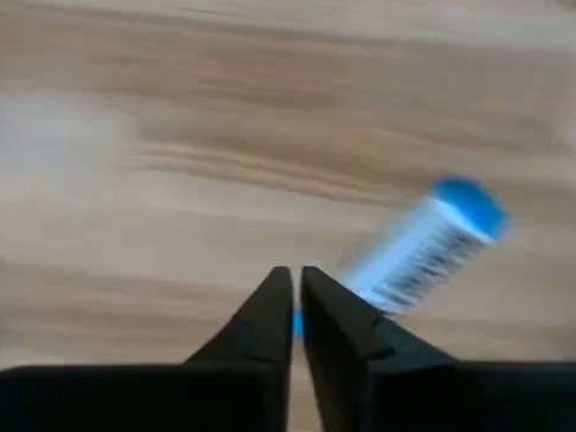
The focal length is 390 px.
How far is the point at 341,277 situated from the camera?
0.582 feet

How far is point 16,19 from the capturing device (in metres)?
0.143

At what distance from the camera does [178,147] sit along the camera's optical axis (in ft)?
0.522

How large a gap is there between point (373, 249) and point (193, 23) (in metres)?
0.117

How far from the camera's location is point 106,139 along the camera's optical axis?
158 mm

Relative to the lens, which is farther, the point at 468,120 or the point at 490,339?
the point at 490,339

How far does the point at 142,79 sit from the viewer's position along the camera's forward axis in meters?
0.150

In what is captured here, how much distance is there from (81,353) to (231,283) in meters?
0.090

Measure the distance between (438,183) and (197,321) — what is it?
0.410 ft

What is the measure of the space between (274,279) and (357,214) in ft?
0.268

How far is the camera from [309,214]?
0.550ft

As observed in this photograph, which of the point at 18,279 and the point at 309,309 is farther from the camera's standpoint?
the point at 18,279

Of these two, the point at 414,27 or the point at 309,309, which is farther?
the point at 414,27

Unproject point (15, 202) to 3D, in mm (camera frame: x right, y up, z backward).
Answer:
(-123, 6, -167)

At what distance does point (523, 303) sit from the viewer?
0.590 ft

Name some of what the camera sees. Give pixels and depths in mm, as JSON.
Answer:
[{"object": "blue-and-white candy packet", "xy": [423, 245], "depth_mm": 164}]

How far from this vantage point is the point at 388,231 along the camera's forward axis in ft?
0.557

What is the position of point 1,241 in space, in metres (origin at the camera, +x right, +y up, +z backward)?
(-0.135, -0.012, -0.173)
